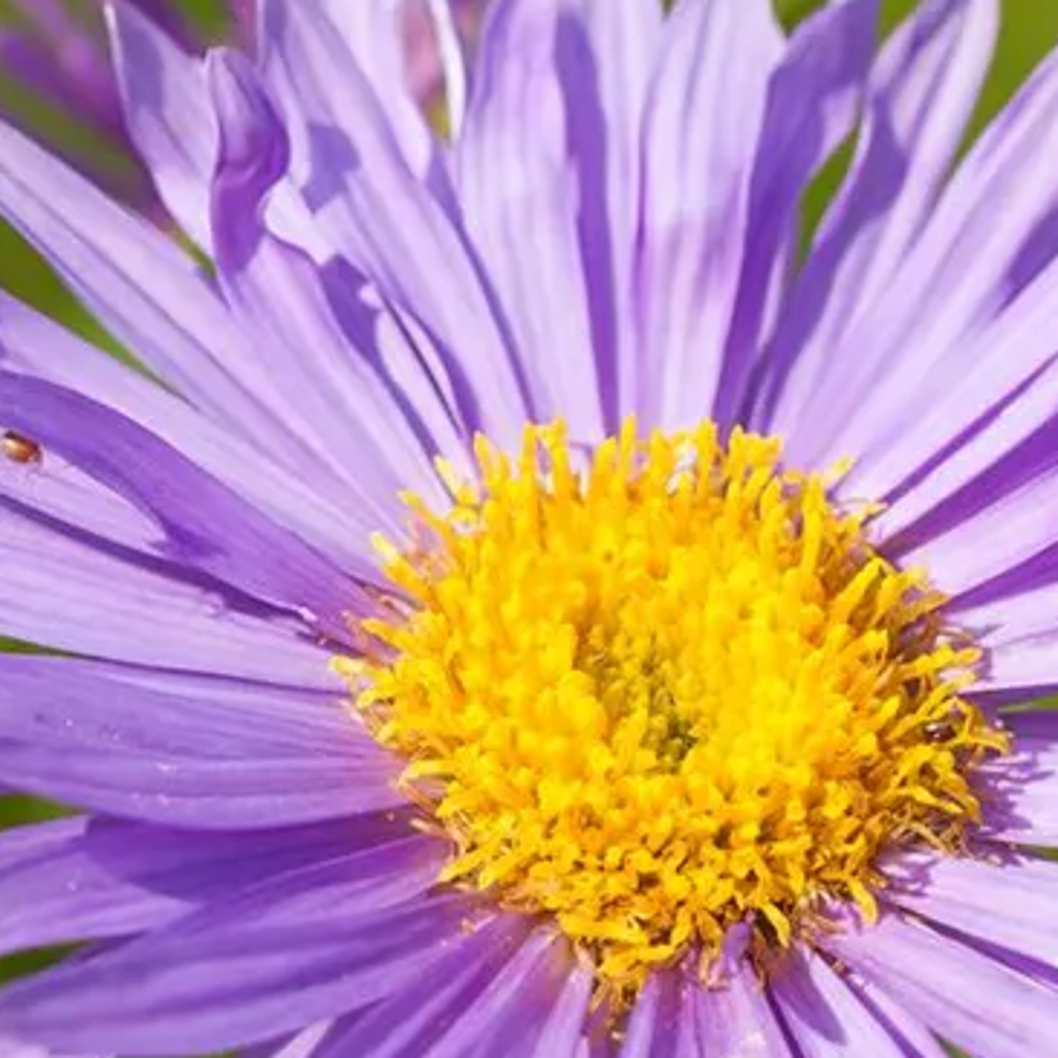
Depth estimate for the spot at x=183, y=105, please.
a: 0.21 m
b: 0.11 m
b

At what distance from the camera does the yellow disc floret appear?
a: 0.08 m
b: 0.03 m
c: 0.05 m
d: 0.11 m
d

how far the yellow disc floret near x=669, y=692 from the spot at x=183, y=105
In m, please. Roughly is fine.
0.02 m.

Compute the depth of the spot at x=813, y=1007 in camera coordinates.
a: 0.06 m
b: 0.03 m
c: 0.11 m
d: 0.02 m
c

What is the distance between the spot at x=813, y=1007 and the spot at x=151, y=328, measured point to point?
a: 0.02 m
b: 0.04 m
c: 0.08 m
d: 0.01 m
a

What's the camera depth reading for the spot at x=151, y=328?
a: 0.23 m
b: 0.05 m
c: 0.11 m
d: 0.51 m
c

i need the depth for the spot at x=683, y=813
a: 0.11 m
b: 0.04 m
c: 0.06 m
a

